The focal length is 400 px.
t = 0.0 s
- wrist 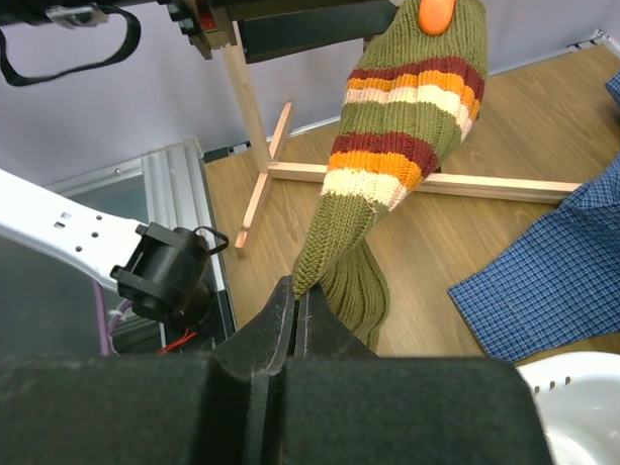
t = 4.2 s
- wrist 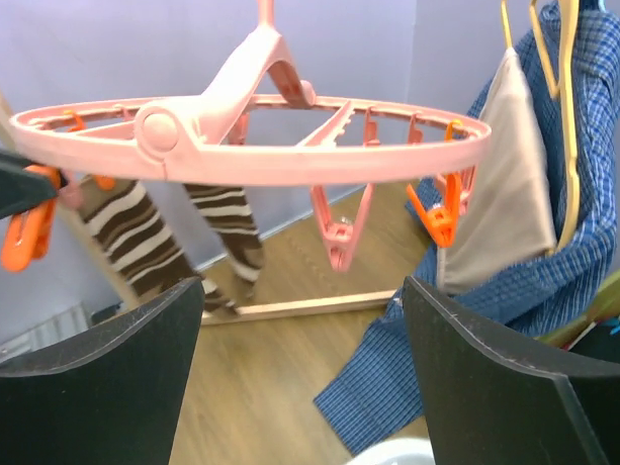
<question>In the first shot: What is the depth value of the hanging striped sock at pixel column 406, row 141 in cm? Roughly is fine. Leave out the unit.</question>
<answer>14</answer>
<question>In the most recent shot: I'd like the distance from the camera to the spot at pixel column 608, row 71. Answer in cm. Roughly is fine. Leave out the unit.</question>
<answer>29</answer>
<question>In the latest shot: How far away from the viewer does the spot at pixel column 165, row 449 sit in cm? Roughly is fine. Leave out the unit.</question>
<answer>11</answer>
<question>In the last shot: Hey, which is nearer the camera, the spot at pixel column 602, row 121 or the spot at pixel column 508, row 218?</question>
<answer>spot at pixel column 602, row 121</answer>
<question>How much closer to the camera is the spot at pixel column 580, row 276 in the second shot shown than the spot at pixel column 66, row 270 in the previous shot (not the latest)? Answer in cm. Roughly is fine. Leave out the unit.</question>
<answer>26</answer>
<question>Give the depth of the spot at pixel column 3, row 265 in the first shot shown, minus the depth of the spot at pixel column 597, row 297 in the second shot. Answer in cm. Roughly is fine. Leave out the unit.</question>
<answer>8</answer>
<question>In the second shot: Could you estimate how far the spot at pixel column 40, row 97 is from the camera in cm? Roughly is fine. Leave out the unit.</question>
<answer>50</answer>
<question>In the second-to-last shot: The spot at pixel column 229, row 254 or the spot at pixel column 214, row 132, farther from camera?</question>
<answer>spot at pixel column 214, row 132</answer>
